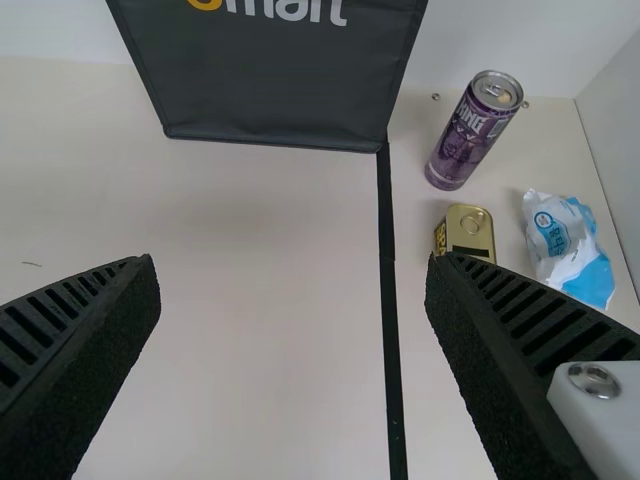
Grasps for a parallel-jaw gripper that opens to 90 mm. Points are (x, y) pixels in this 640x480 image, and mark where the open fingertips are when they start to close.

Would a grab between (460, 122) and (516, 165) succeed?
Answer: No

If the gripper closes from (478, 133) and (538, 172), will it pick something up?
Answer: No

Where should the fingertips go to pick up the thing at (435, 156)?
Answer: [[452, 94], [517, 128]]

